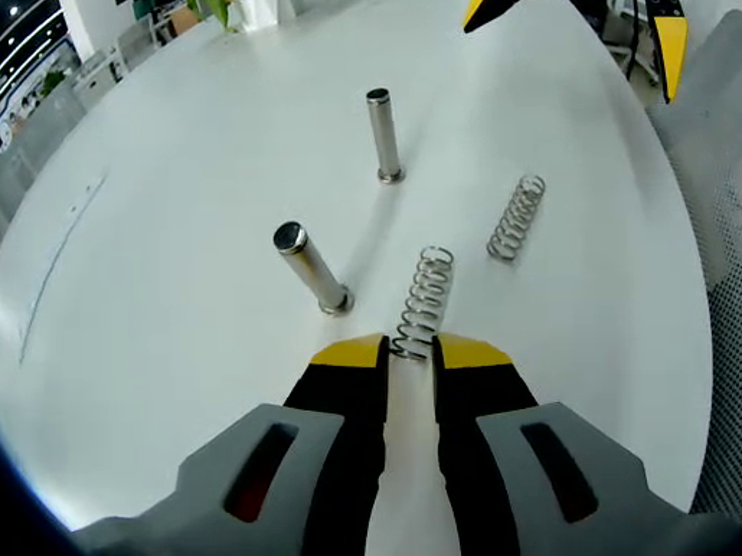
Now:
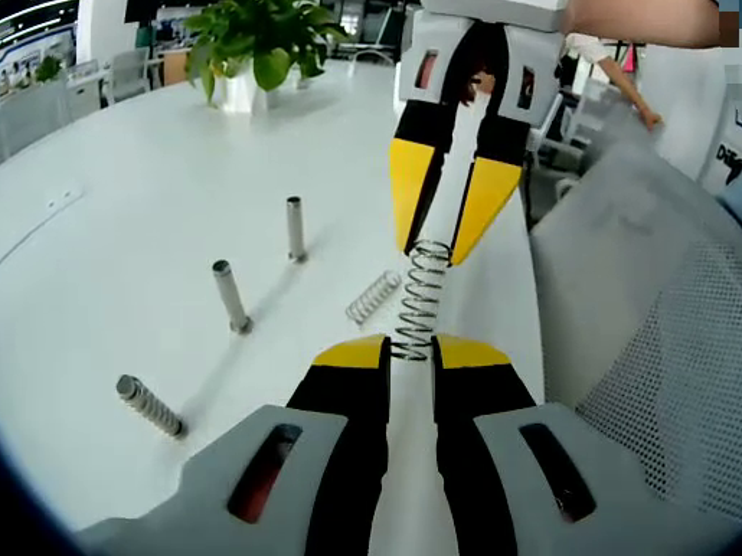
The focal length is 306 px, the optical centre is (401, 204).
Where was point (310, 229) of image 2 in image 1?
[401, 132]
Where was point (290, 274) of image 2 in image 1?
[387, 202]
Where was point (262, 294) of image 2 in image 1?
[356, 242]
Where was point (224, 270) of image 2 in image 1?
[295, 240]
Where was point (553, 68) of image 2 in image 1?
moved
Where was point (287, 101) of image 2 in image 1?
[315, 4]
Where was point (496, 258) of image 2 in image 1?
[629, 145]
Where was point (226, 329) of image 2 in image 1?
[317, 311]
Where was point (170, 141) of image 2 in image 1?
[191, 82]
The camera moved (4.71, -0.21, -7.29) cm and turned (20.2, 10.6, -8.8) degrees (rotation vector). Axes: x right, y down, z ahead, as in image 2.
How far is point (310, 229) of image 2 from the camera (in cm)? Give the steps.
Same point in image 1: (401, 132)
Lens distortion: small
With the camera's turn undone = (401, 132) rotated by (-20.2, -10.6, 8.8) degrees = (347, 237)
Parallax in x = 347 - 310 = 37 px
Pixels from centre = 347 - 401 = -54 px
Depth = (focal length * move right - pixels from centre * move ahead) / parallax = (306 * 4.71 - (-54) * (-7.29)) / 37 = (1441.26 - 393.66) / 37 = 1047.6 / 37 = 28.3 cm
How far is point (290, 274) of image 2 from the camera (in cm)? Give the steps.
Same point in image 1: (387, 202)
Lens distortion: too large to triangulate
Estimated depth: about 23.4 cm
